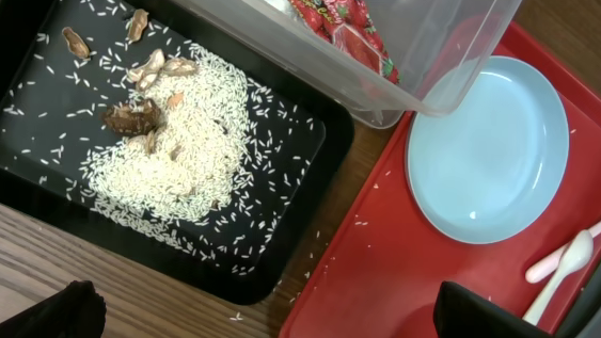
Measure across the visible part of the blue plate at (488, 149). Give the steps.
Real size ~ 18.3 cm
Opposite edges: (421, 209), (561, 102)
Size in pixels = sqrt((561 - 421)**2 + (209 - 102)**2) = 176 px
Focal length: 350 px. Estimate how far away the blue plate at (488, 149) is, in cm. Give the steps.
Distance from the camera = focal length * real size / size in pixels = 350 * 18.3 / 176 = 36.4 cm
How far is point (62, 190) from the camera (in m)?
0.29
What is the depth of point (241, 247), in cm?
32.3
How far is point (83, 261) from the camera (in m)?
0.30
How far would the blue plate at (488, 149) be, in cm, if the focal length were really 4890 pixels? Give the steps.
Distance from the camera = focal length * real size / size in pixels = 4890 * 18.3 / 176 = 508.4 cm
